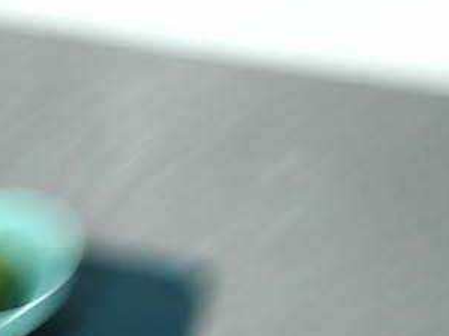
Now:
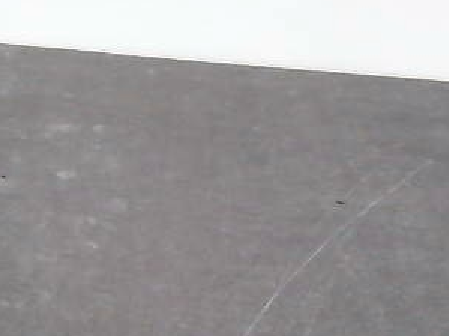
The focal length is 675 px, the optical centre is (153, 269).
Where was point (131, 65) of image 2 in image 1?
[346, 86]
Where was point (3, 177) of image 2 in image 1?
[231, 224]
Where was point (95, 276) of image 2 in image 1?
[296, 335]
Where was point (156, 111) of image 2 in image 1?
[363, 150]
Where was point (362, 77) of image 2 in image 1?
out of view
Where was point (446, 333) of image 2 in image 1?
out of view
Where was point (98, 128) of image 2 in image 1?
[310, 170]
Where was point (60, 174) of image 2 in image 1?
[276, 224]
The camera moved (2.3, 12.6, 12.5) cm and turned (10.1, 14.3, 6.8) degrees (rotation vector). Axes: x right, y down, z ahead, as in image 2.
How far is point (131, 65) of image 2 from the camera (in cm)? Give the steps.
In image 1: (346, 86)
Lens distortion: small
Without the rotation = (346, 86) rotated by (-10.1, -14.3, -6.8) degrees = (155, 203)
Shift in y = 203 - 65 = 138 px
Pixels from centre = 203 - 269 = -66 px
Depth = (focal length * move down - pixels from centre * move ahead) / shift = (675 * 12.6 - (-66) * 12.5) / 138 = (8505 - (-825)) / 138 = 9330 / 138 = 67.6 cm
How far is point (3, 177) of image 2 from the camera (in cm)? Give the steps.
In image 1: (231, 224)
Lens distortion: small
Without the rotation = (231, 224) rotated by (-10.1, -14.3, -6.8) degrees = (63, 345)
Shift in y = 345 - 177 = 168 px
Pixels from centre = 345 - 269 = 76 px
Depth = (focal length * move down - pixels from centre * move ahead) / shift = (675 * 12.6 - 76 * 12.5) / 168 = (8505 - 950) / 168 = 7555 / 168 = 45.0 cm
